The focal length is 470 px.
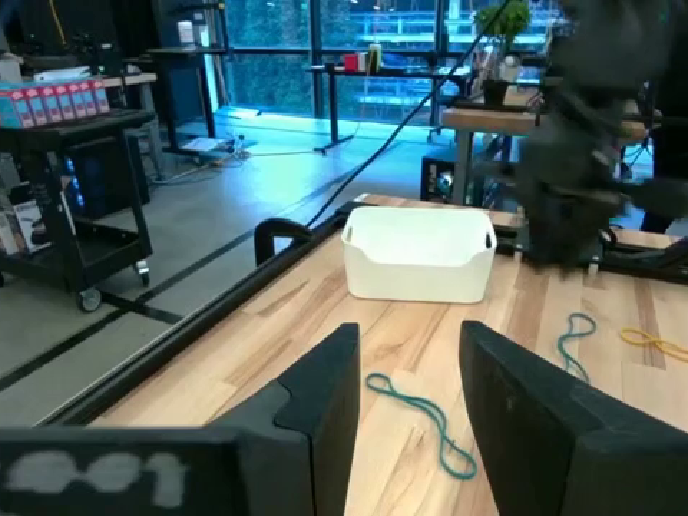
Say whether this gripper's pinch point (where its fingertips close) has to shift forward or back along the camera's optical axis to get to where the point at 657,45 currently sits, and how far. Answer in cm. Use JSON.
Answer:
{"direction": "forward", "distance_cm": 17.9}

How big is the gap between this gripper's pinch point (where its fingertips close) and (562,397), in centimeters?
4.4

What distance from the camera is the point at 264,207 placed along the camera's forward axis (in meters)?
3.359

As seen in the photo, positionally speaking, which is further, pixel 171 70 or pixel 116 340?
pixel 171 70

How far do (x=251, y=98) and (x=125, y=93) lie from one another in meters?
1.894

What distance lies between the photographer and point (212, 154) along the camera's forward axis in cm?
445.6

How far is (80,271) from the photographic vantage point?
82.40 inches

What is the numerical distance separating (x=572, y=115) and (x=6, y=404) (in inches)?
75.92

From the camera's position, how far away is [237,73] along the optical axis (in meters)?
5.220

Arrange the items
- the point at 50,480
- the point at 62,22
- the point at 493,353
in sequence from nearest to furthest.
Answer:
1. the point at 50,480
2. the point at 493,353
3. the point at 62,22

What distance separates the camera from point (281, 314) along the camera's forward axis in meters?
0.583

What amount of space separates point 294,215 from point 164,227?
0.837 m

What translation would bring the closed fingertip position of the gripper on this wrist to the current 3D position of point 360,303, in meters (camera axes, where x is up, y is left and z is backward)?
(-0.038, -0.006, -0.493)

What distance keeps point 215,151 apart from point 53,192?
2.706 m

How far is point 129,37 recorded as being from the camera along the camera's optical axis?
3.914 m

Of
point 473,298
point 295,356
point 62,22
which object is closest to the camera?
point 295,356

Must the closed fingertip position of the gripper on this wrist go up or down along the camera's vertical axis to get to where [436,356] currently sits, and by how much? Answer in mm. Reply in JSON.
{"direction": "down", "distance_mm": 87}

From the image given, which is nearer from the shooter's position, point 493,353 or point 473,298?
point 493,353

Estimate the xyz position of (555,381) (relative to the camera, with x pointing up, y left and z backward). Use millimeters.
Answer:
(-20, -34, -73)

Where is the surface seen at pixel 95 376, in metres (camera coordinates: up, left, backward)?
(-0.431, 0.902, -1.729)

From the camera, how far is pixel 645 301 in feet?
1.918

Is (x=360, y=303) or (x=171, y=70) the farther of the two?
(x=171, y=70)

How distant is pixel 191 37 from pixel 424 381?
447.5 centimetres

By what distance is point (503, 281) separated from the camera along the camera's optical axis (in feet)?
2.107

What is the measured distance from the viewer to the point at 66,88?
1.814m

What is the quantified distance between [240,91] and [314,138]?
1.057 meters

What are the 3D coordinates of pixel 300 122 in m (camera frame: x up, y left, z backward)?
(1.507, 0.479, -5.223)
